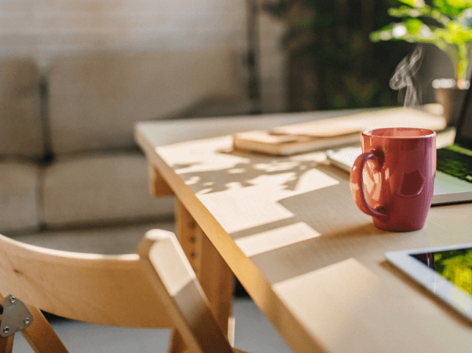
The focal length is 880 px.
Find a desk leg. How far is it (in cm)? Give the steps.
Location: (207, 267)
Opposite edges: (177, 199), (232, 343)
Apparent size = sqrt((232 - 177)**2 + (343 - 199)**2) = 154 px
Real size ~ 24.8 cm
Distance from the camera = focal length * real size / apparent size = 880 * 24.8 / 154 = 141.7 cm
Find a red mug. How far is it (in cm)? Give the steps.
Location: (395, 176)
Opposite edges: (391, 229), (399, 127)
Apparent size = sqrt((399 - 391)**2 + (229 - 127)**2) = 102 px
Real size ~ 10.6 cm
Distance from the camera = focal length * real size / apparent size = 880 * 10.6 / 102 = 91.5 cm
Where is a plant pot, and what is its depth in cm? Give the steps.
Location: (450, 99)
Opposite edges: (445, 79), (456, 125)
Apparent size = sqrt((456 - 445)**2 + (125 - 79)**2) = 47 px
Real size ~ 8.0 cm
Distance from the camera = focal length * real size / apparent size = 880 * 8.0 / 47 = 149.8 cm
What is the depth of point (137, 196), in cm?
211.5
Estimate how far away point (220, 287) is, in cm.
141.2
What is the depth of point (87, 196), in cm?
207.3
